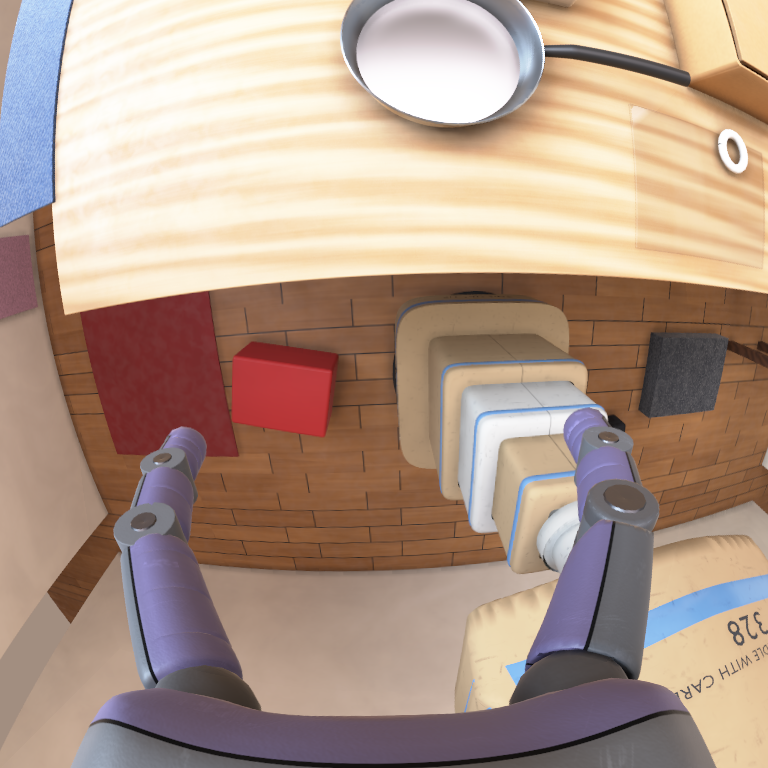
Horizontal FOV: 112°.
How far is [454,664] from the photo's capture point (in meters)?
1.126

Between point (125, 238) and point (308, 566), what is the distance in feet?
5.113

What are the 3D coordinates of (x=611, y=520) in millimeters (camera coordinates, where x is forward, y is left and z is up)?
(72, -50, -30)

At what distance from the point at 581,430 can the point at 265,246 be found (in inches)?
15.77

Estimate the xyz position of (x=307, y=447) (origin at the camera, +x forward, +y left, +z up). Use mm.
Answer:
(1379, 275, -229)

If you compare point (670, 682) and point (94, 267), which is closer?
point (670, 682)

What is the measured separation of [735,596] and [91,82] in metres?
1.002

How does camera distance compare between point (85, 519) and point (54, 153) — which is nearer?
point (54, 153)

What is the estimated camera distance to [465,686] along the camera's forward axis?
0.312m

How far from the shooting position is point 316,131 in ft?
1.221

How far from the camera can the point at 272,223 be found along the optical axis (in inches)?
16.11

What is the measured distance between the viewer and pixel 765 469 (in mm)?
1503

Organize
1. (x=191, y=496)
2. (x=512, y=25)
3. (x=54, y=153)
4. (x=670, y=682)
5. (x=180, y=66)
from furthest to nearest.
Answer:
(x=54, y=153), (x=180, y=66), (x=512, y=25), (x=670, y=682), (x=191, y=496)

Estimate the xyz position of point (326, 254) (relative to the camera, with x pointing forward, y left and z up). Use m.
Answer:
(0.423, 0.065, 0.146)

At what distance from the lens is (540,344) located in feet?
3.027

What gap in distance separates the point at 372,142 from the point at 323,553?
1.572 metres

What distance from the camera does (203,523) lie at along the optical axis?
4.983ft

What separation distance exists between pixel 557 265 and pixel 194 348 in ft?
3.880

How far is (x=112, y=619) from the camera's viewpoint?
1210 mm

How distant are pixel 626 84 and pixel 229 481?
163.6 cm

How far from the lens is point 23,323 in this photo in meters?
1.054

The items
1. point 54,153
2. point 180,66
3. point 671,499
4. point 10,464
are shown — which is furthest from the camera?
point 671,499

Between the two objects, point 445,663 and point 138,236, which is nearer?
point 138,236
